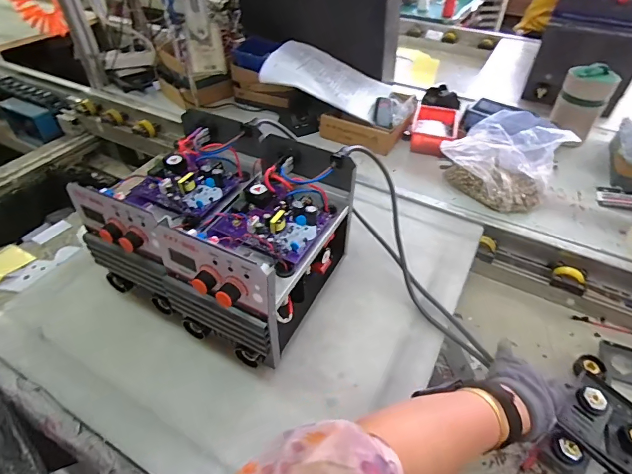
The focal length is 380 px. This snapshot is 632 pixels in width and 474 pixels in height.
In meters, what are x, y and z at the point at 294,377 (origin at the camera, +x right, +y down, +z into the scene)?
(-0.029, 0.186, 0.506)

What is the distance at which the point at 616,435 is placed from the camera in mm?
519

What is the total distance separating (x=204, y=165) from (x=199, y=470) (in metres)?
0.39

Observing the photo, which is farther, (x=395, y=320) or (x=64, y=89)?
(x=64, y=89)

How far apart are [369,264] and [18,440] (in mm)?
537

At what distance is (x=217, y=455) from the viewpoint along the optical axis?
44.9cm

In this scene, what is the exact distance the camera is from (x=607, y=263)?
2.171 ft

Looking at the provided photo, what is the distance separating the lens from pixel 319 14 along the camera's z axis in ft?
3.04

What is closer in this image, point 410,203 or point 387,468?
point 387,468

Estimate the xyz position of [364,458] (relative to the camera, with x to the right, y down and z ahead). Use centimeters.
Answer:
(2.8, 12.7, 22.0)

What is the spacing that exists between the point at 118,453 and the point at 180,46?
31.18 inches

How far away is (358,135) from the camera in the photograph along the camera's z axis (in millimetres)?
880

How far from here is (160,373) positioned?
50.9 cm

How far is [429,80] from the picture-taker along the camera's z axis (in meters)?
1.36

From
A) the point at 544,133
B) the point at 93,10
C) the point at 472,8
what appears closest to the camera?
the point at 544,133

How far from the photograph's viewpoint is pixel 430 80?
1356mm

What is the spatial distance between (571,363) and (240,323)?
20.30 inches

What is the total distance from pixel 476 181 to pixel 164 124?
0.79 meters

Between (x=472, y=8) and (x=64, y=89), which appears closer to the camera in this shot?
(x=64, y=89)

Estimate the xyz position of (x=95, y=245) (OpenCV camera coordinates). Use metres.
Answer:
(-0.302, 0.012, 0.526)

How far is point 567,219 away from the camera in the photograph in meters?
0.72

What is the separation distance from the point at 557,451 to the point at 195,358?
48.9 cm

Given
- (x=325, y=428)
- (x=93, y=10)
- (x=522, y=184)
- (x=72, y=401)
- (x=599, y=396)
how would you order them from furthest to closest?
(x=93, y=10) > (x=522, y=184) > (x=599, y=396) > (x=72, y=401) > (x=325, y=428)
